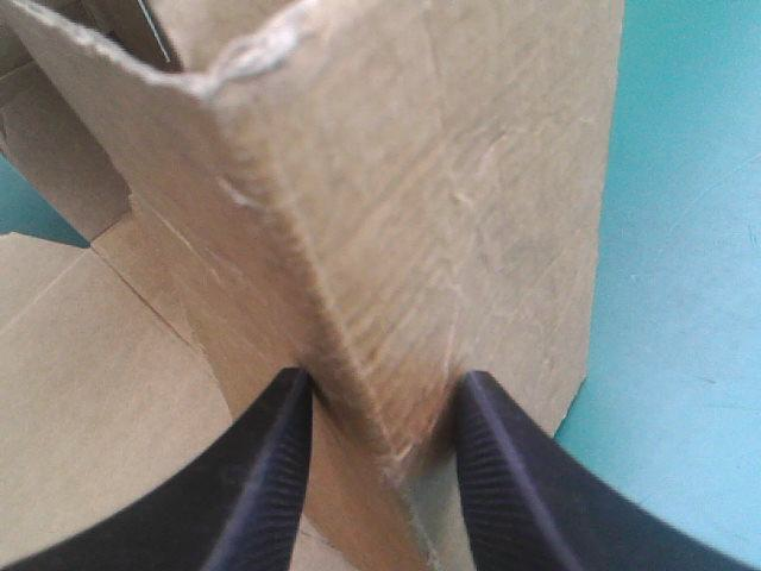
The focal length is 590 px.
Is the teal-green cover at <690, 299> beyond where the jaws end up after a 5.3 inches advance along their pointing direction?
no
how much sideways and how much vertical for the gripper to target the brown box at <417, 180>
right: 0.2 inches / up: 2.1 inches
State whether the teal-green cover at <690, 299> appears left or right of the gripper.
right
Find the distance between the brown box at <417, 180> and the camera.
3.5 inches
